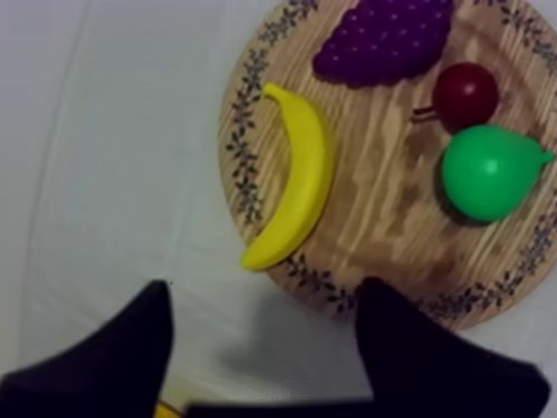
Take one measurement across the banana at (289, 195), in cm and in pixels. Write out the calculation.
Real size ~ 13.2 cm
Edge pixels: (281, 260), (302, 98)
Apparent size = sqrt((302 - 281)**2 + (260 - 98)**2) = 163 px
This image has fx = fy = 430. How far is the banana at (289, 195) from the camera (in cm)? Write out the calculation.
Depth = focal length * real size / apparent size = 430 * 13.2 / 163 = 34.8 cm
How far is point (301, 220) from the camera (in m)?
0.33
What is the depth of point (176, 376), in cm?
41.2
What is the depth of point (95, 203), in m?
0.45
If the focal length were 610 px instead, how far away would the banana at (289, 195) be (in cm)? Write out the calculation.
Depth = focal length * real size / apparent size = 610 * 13.2 / 163 = 49.4 cm
